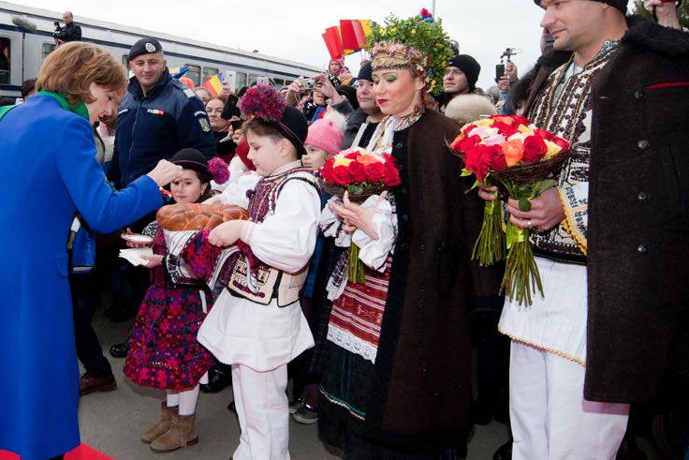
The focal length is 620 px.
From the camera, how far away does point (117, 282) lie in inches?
224

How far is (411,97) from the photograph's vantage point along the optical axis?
2.72 meters

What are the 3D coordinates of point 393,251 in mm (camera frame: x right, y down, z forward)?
(203, 91, 2627)

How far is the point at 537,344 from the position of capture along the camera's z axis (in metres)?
2.37

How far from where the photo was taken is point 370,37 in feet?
9.29

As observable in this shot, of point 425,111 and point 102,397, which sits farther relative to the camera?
point 102,397

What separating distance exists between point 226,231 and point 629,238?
151 centimetres

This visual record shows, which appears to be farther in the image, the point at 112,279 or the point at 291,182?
the point at 112,279

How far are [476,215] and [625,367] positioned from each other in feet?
2.69

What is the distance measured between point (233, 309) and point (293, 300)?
29 cm

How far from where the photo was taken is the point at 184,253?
9.13ft

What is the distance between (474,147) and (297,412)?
2.51m

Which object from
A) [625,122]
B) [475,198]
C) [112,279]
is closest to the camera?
[625,122]

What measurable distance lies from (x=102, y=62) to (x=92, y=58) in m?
0.04

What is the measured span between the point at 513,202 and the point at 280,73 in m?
18.7

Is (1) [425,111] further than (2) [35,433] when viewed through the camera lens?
Yes

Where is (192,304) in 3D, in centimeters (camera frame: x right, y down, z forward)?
(-85, 41, 339)

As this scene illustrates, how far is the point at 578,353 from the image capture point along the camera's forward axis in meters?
2.26

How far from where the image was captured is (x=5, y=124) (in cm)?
237

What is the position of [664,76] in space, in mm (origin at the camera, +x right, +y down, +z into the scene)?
(1019, -490, 2092)

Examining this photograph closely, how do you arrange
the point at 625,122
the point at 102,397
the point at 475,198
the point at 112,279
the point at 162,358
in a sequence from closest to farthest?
the point at 625,122 → the point at 475,198 → the point at 162,358 → the point at 102,397 → the point at 112,279

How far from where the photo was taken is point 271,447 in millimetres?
2925

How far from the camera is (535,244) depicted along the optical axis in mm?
2411
